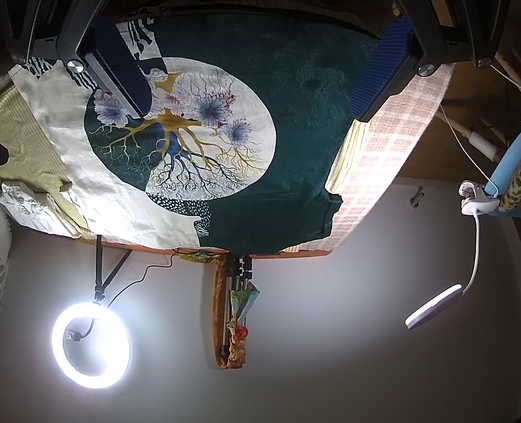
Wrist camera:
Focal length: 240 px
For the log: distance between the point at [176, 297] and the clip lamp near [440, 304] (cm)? approx 63.4 cm
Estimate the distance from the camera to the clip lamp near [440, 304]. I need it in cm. About 22.6 cm.
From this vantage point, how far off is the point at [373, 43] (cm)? Close to 18.5 cm.
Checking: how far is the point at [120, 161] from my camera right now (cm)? Somewhere near 33.3 cm.
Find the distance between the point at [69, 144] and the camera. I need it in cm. Roughly 28.9 cm from the viewpoint.
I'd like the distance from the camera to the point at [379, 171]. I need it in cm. Estimated at 37.6 cm.
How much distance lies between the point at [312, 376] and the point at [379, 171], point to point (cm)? The distance is about 56.5 cm.
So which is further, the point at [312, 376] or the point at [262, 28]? The point at [312, 376], it's more distant.
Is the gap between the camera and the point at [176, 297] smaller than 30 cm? No
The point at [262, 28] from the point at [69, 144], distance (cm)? Looks like 34.2 cm.
